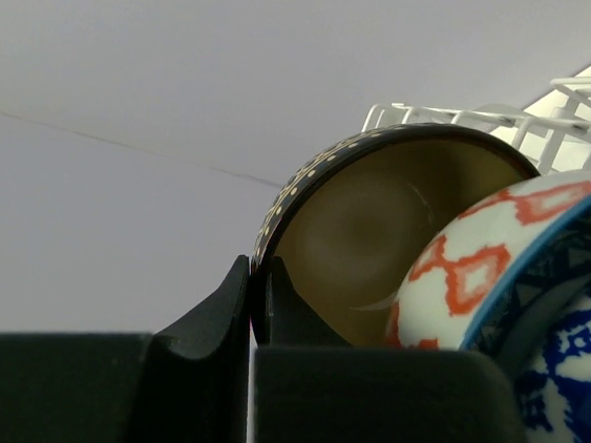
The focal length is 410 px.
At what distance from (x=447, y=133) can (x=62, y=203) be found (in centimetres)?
49.5

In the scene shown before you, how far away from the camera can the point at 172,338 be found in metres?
0.07

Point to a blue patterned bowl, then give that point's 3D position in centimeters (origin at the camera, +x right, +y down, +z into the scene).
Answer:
(573, 381), at (4.7, 2.7, 7.1)

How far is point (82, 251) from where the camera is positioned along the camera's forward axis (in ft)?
1.58

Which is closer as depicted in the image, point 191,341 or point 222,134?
point 191,341

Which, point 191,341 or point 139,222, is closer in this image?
point 191,341

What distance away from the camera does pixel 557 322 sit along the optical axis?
0.263 ft

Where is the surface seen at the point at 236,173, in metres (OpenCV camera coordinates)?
(-0.089, -0.072, 0.619)

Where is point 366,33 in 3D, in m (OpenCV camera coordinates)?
(0.069, -0.182, 0.395)

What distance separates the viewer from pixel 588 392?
6.8 centimetres

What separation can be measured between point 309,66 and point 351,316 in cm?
32.7

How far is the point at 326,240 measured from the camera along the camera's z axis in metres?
0.17

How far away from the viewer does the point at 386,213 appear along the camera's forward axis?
0.577 feet

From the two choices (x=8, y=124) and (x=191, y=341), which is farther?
(x=8, y=124)

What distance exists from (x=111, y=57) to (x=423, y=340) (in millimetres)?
448

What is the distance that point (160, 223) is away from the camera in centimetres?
54.1

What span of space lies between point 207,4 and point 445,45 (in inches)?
9.20

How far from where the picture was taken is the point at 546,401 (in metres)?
0.07

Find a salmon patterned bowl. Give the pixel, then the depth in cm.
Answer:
(469,267), 8.8 cm
